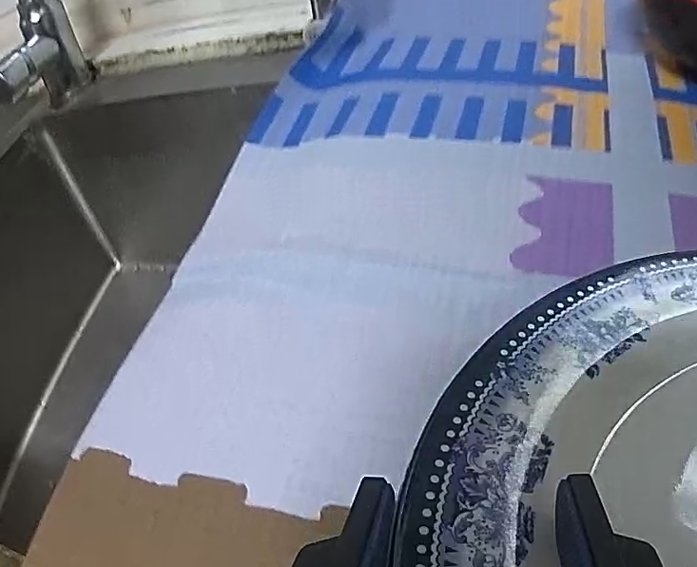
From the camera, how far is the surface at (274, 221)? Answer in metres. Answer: 0.263 m
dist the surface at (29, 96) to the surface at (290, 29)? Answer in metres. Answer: 0.275 m
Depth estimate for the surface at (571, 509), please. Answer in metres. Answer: 0.094 m
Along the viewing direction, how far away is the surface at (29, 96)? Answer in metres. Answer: 0.489 m
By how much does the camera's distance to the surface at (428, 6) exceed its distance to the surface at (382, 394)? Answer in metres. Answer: 0.192 m
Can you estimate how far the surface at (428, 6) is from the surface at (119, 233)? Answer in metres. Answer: 0.365 m
